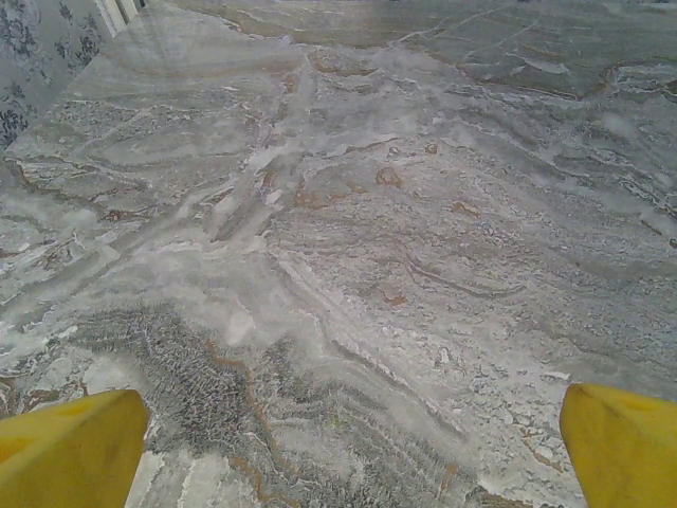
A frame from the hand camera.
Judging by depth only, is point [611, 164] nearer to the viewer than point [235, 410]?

no

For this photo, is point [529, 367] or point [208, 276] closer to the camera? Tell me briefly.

That's point [529, 367].

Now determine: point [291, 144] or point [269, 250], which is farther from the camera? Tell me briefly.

Point [291, 144] is the farther one.

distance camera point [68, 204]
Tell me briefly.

The camera is 22.3 centimetres from point [68, 204].

